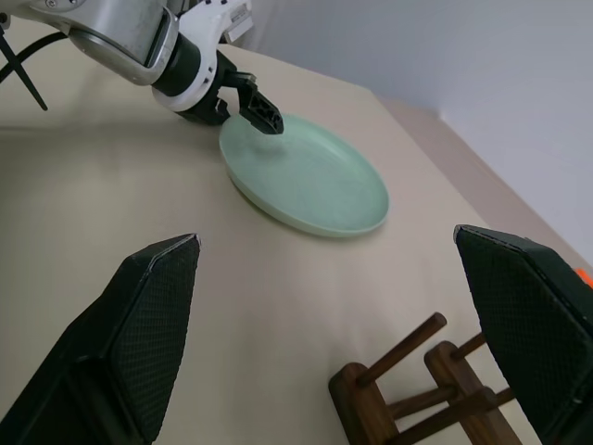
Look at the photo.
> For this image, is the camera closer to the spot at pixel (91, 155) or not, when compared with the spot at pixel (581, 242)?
Yes.
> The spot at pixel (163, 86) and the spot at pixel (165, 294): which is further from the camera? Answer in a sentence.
The spot at pixel (163, 86) is deeper.
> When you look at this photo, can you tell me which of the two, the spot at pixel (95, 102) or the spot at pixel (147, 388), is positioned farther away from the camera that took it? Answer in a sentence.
The spot at pixel (95, 102) is further.
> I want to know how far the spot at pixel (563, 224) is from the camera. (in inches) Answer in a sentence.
The depth is 23.3 inches.
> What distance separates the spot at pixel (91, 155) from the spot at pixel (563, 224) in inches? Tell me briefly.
About 26.8 inches.
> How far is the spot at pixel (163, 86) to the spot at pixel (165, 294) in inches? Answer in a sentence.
It's about 10.6 inches.
